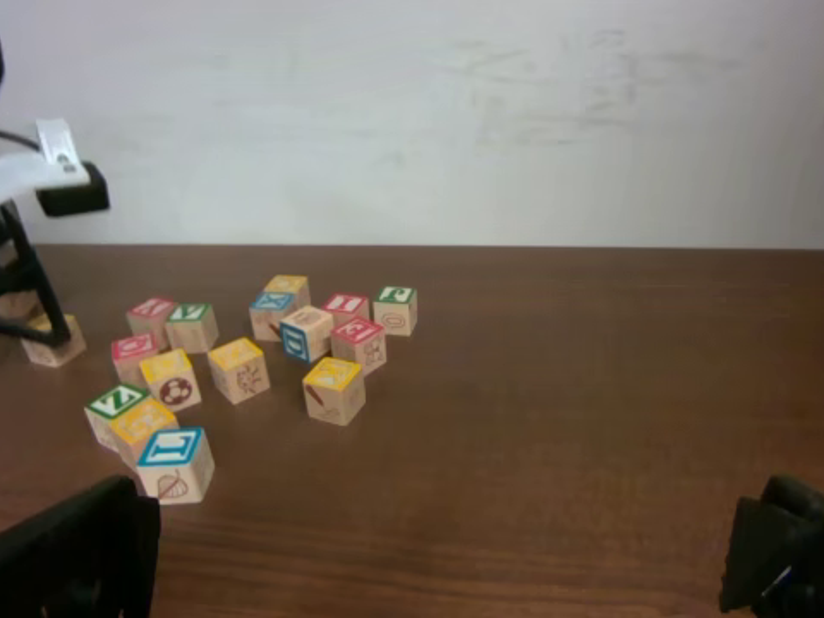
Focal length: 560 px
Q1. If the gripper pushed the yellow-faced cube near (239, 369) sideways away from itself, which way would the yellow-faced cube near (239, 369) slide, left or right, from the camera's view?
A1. left

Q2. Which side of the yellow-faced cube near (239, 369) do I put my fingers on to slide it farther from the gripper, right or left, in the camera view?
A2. right

